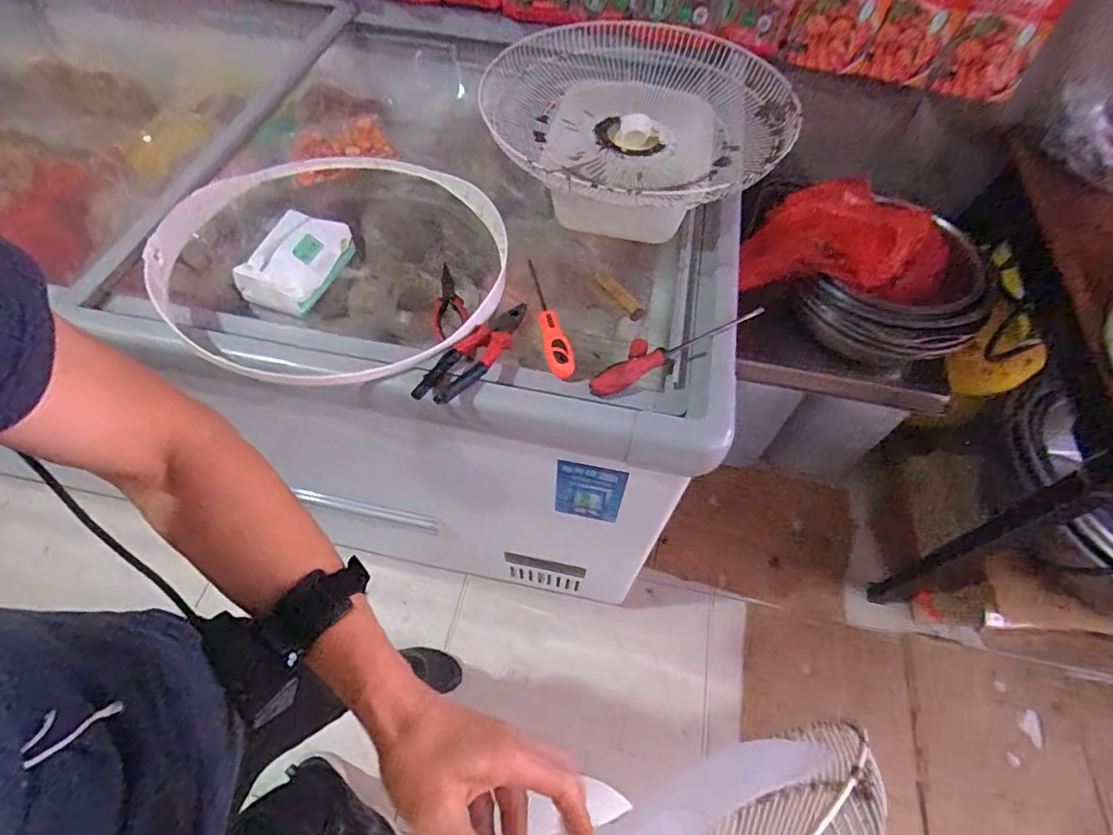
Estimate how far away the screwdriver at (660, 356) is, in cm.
69.9
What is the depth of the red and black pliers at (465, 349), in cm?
68.5
